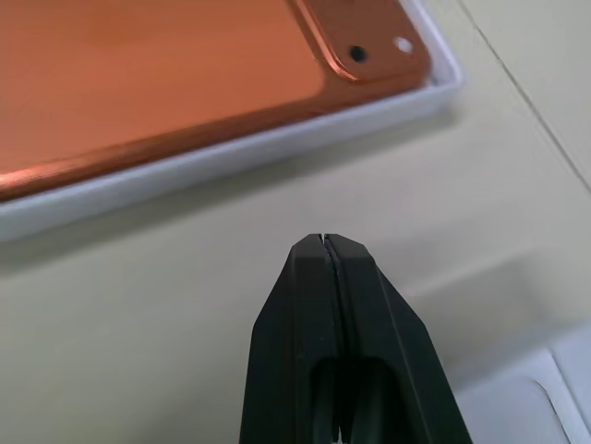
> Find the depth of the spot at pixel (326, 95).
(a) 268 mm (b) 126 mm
b
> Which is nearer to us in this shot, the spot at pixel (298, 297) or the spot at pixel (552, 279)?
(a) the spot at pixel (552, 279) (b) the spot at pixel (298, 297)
b
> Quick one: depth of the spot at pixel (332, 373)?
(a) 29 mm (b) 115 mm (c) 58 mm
c
